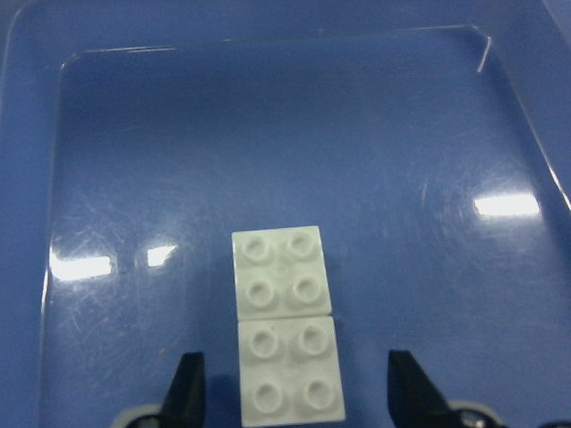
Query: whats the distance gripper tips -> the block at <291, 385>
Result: 1.9 cm
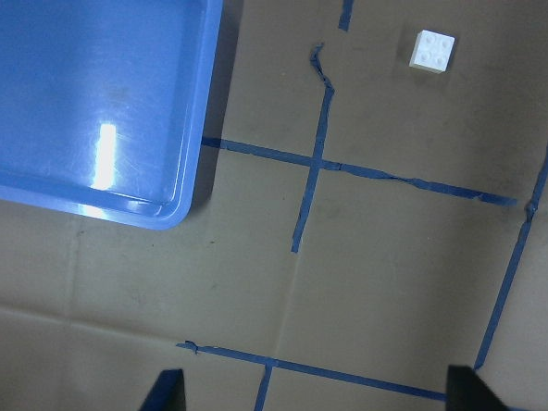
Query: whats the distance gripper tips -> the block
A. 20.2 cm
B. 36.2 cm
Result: B
